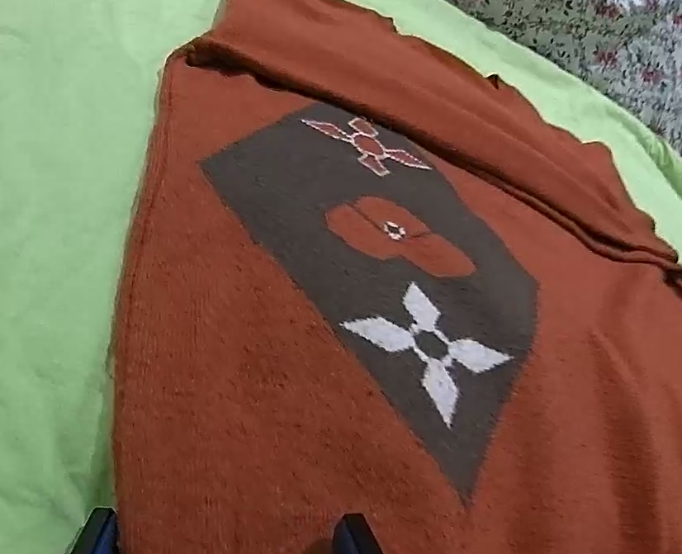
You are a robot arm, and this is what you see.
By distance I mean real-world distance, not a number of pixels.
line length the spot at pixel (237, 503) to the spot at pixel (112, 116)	185 millimetres.
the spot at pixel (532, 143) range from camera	415 millimetres.
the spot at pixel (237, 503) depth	112 millimetres.
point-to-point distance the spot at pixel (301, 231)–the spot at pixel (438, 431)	88 millimetres.
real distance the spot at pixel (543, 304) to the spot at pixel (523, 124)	265 millimetres.
